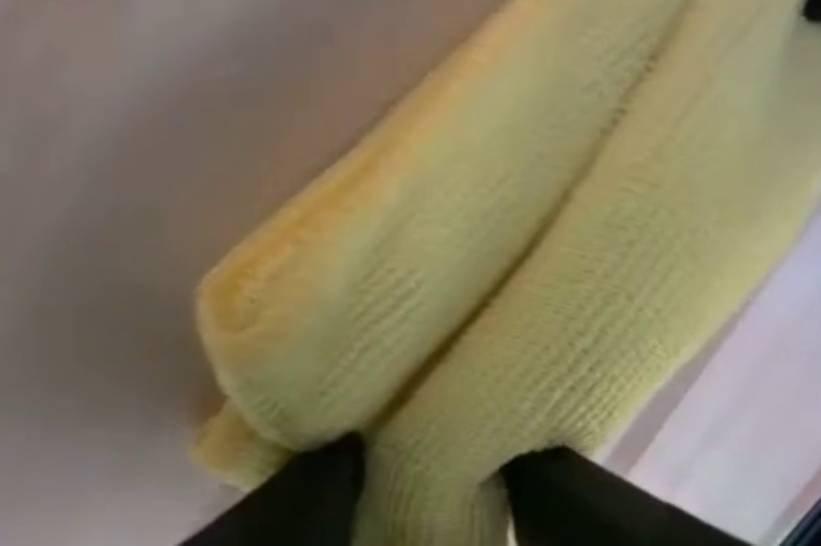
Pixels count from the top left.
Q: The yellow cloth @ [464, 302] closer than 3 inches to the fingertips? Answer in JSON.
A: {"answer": true}
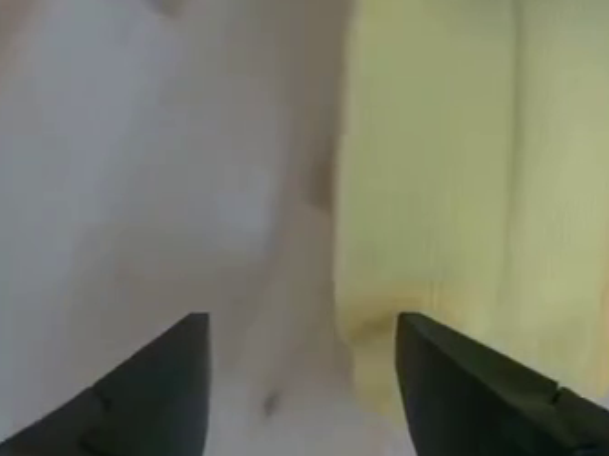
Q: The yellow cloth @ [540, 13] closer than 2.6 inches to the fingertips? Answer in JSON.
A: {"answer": false}
